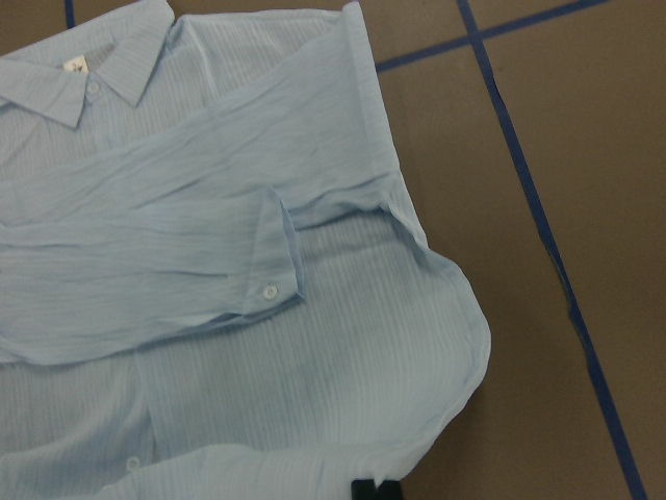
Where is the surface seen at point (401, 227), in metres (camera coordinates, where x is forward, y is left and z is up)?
(0.407, -0.057, 0.018)

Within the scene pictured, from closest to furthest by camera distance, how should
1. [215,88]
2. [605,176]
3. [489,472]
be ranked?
[489,472]
[605,176]
[215,88]

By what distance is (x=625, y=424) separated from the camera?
13.64 inches

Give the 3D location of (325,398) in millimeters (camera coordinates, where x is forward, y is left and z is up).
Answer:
(383, 7, -119)

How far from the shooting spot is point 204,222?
43.8cm

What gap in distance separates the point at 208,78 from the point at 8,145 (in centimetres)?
22.5

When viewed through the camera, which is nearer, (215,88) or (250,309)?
(250,309)

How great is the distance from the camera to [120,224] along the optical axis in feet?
1.482

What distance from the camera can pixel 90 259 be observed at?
44.8 centimetres

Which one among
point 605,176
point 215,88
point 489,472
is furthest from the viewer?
point 215,88

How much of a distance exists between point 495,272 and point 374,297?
3.93 inches

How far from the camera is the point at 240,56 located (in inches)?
18.66

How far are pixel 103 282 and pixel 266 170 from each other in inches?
7.15

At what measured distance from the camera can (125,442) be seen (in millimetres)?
401

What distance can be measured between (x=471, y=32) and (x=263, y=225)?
0.851 feet

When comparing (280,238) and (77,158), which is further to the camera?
(77,158)

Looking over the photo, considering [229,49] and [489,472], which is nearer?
[489,472]

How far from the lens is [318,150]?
437 mm

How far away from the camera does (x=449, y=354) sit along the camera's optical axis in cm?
36.8

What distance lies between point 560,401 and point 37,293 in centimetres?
46.0

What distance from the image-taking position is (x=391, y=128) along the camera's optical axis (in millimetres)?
432

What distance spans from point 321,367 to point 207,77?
0.300m

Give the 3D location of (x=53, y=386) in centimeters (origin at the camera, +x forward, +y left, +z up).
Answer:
(42.4, 24.8, -12.2)
